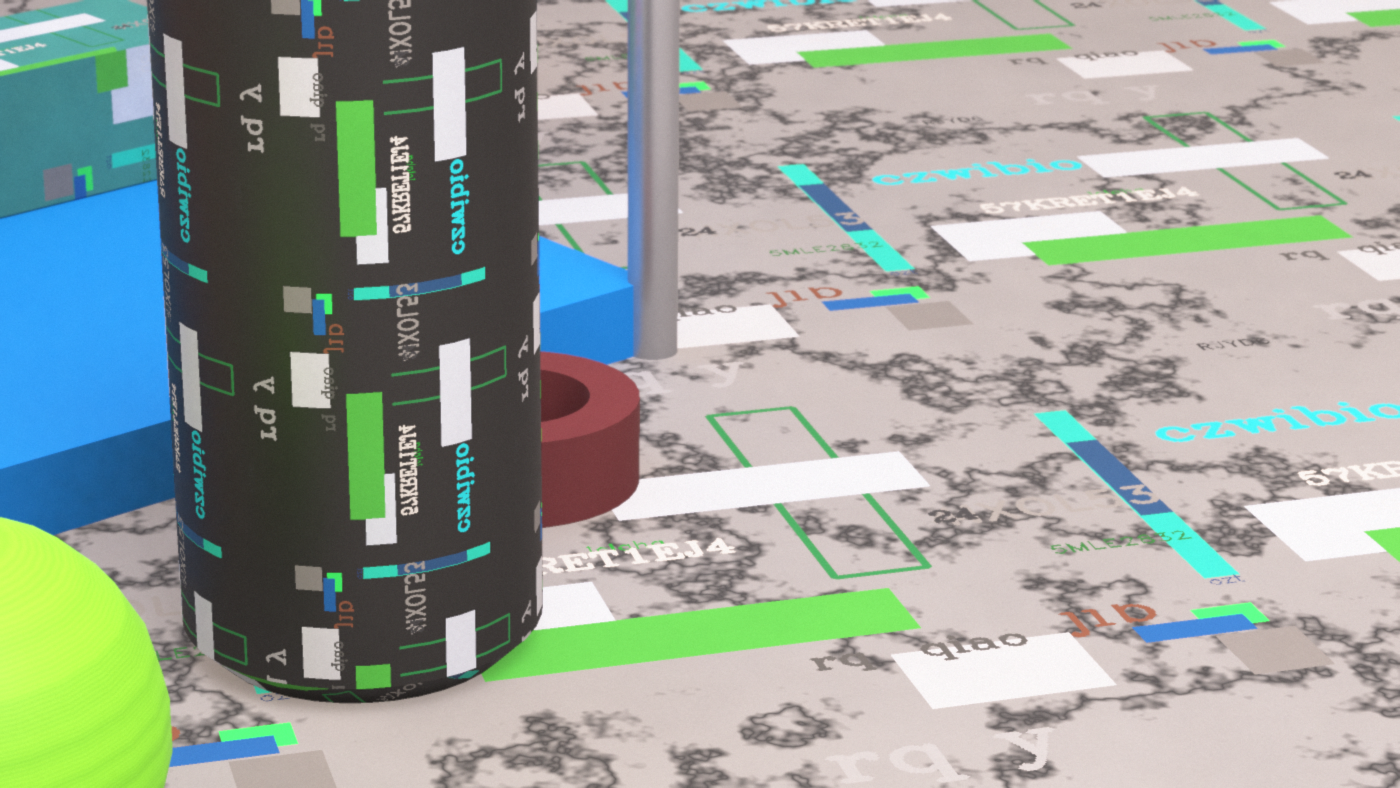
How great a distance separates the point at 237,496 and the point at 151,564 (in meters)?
0.078

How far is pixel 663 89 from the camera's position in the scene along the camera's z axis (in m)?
0.715

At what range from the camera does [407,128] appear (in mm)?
533

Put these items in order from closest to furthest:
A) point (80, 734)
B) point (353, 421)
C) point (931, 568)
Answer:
point (80, 734), point (353, 421), point (931, 568)

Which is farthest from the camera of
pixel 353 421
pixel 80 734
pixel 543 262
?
pixel 543 262

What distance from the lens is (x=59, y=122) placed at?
0.778 meters

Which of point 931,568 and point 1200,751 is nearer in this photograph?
point 1200,751

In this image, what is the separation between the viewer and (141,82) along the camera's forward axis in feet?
2.597

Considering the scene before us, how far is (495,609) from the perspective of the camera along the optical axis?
1.892 feet

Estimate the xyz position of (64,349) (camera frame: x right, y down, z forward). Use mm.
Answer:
(-139, -10, 693)

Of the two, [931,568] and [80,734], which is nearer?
[80,734]

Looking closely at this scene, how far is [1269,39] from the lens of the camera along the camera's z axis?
1006mm

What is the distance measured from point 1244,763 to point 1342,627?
0.202 ft

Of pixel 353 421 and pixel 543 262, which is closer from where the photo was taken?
pixel 353 421

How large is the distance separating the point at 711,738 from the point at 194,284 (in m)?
0.122

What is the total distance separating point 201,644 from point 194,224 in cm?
8.3

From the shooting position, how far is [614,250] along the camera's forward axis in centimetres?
81.1

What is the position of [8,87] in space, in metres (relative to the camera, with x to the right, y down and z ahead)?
(-0.167, -0.074, 0.765)

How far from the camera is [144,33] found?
79.6cm

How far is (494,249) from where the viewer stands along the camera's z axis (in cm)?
55.2

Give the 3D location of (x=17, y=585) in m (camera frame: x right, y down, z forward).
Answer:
(-0.102, 0.028, 0.471)

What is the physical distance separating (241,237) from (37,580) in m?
0.088

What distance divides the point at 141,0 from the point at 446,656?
518 mm
